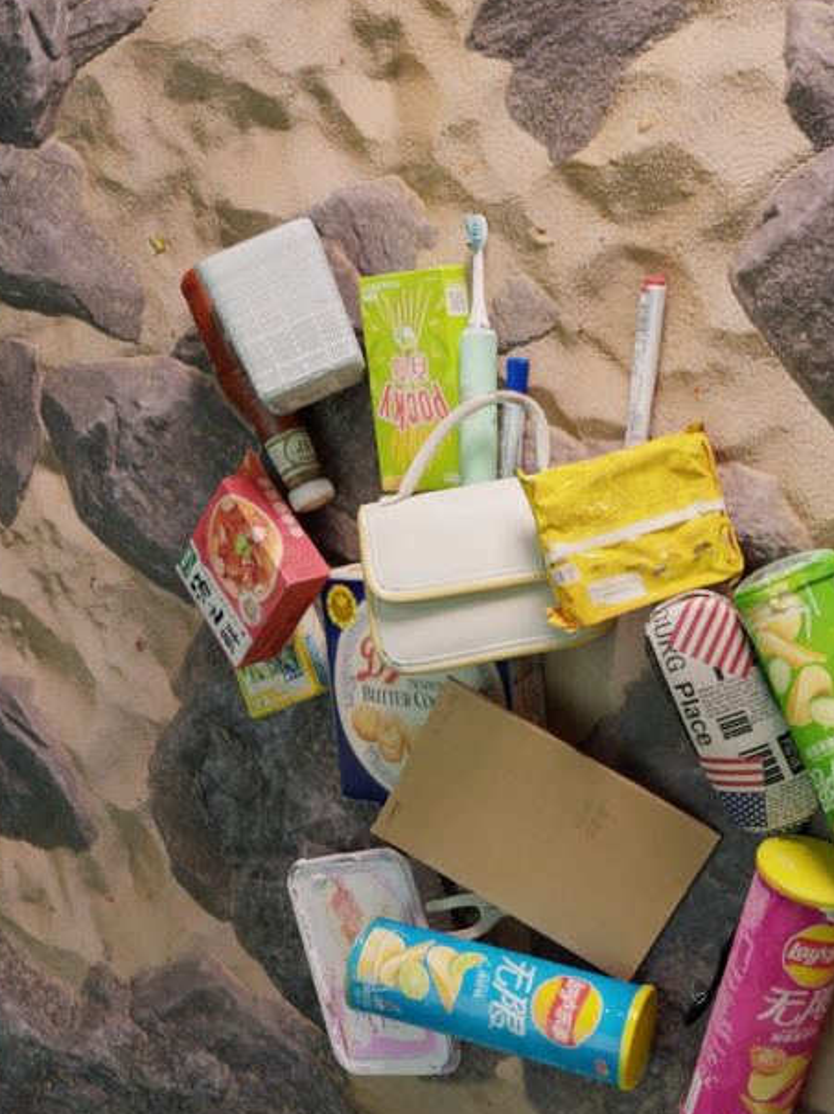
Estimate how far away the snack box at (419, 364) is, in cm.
120.2
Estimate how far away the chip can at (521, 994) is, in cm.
118.0
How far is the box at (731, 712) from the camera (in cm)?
104.7
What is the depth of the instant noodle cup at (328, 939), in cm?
130.3
